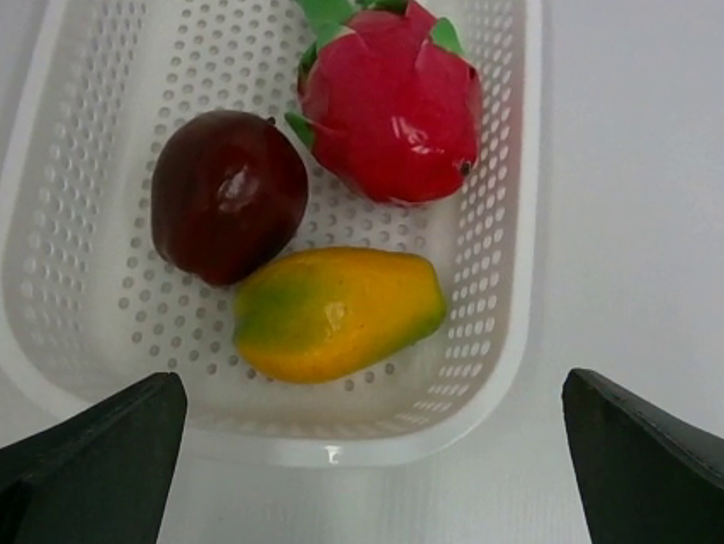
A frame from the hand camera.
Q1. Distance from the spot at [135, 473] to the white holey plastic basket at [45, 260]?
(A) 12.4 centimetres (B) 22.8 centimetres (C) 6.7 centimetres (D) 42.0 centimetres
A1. B

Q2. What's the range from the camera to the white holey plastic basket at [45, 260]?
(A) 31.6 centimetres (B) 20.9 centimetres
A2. A

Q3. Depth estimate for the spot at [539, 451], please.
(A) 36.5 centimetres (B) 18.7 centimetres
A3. A

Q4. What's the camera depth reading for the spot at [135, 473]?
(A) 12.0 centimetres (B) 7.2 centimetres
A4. A

